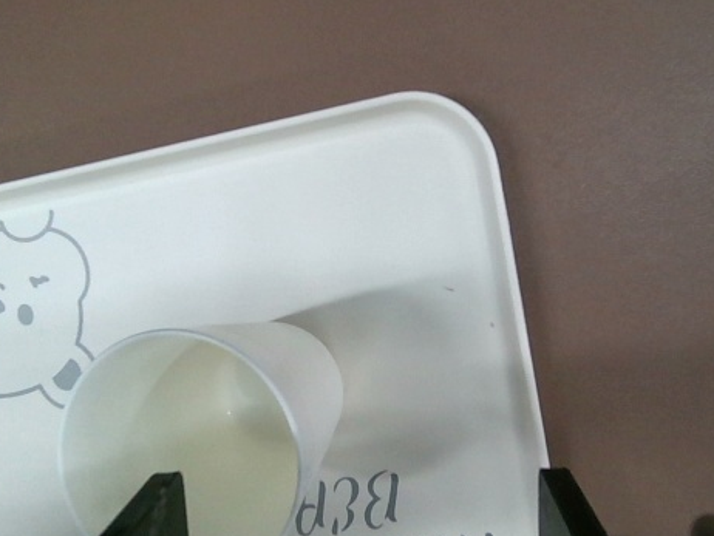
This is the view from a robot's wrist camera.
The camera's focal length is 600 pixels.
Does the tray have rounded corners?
Yes, it does.
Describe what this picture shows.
A white cup stands on a white tray with a cartoon animal drawing and gray lettering, on a brown surface, with dark gripper tips at the bottom edge.
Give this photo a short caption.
White cup on a cartoon-printed tray
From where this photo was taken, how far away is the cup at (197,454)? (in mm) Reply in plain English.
It's 232mm away.
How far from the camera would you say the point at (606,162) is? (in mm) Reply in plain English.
Approximately 220mm.
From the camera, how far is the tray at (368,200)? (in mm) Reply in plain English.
Maybe 240mm.
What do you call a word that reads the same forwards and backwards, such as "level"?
It is called a palindrome.
